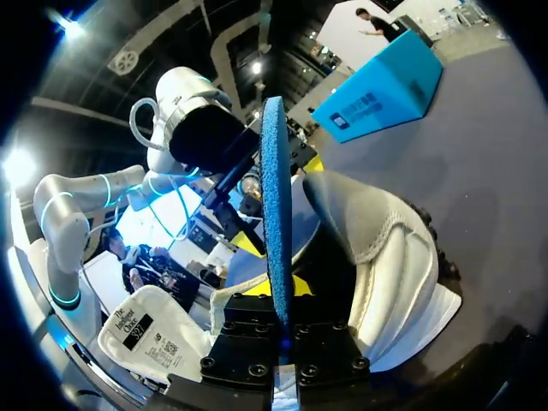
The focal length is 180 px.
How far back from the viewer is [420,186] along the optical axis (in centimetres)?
16.8

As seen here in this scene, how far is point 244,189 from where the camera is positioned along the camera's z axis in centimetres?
313.8

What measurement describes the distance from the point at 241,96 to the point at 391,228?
802.4 centimetres

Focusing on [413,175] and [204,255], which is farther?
[204,255]

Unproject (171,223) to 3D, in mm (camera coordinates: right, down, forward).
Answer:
(-1153, 135, 1557)

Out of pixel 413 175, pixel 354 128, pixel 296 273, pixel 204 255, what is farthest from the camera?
pixel 204 255

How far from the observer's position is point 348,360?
45 mm

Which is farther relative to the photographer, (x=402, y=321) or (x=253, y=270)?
(x=253, y=270)

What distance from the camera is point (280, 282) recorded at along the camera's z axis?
0.072 meters

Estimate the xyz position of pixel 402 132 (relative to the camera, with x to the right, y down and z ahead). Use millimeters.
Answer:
(225, -150, 269)

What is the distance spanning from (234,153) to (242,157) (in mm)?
12

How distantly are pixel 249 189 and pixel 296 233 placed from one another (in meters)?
2.866

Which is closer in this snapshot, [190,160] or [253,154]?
[190,160]

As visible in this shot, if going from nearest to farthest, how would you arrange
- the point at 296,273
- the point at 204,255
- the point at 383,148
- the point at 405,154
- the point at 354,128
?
the point at 296,273 < the point at 405,154 < the point at 383,148 < the point at 354,128 < the point at 204,255

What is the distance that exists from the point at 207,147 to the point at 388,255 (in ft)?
0.569

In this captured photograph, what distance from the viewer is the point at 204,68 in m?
3.929

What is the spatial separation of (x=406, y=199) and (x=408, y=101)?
0.207m

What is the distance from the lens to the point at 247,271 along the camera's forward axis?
1.594 ft

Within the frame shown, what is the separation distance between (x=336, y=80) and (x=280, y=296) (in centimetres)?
773.7

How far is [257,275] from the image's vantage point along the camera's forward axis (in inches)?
16.08

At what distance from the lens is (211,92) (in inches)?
7.44

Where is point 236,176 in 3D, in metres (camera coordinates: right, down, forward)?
(-0.056, -0.039, 0.199)

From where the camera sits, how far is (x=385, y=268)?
0.220 ft
